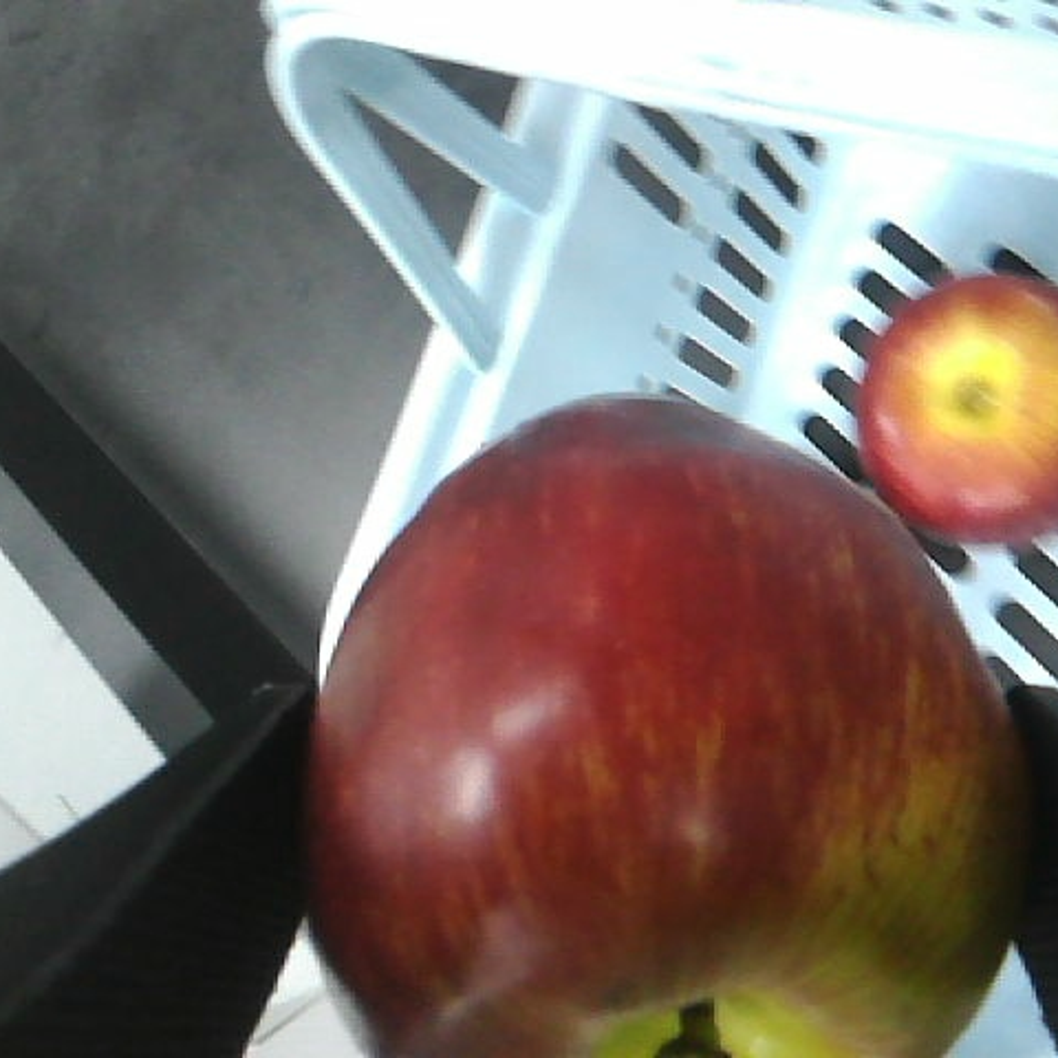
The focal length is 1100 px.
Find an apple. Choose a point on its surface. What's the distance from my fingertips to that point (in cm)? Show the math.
Where the fingertips would meet: pixel (659, 773), depth ~ 12.0 cm
Apple: pixel (668, 783), depth ~ 8.7 cm
Ahead = object depth - fingertip depth = 8.7 - 12.0 = -3.3 cm
Right of the fingertips ~ 0.1 cm
Down from the fingertips ~ -0.7 cm
Total distance = sqrt(ahead**2 + right**2 + down**2) = sqrt((-3.3)**2 + 0.1**2 + (-0.7)**2) = 3.4 cm
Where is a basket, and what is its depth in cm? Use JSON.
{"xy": [721, 181], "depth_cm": 32.6}
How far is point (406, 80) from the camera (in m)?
0.22
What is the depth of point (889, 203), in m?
0.38
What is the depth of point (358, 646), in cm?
10.4
